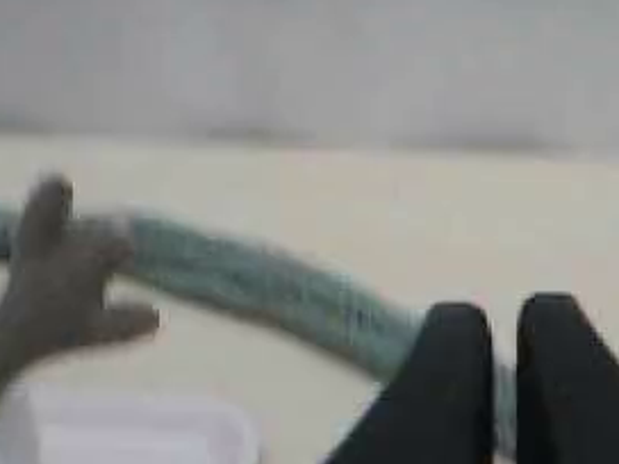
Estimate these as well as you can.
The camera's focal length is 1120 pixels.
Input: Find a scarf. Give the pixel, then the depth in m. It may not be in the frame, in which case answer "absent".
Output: (269,274), 0.59m
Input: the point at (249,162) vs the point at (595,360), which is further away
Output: the point at (249,162)
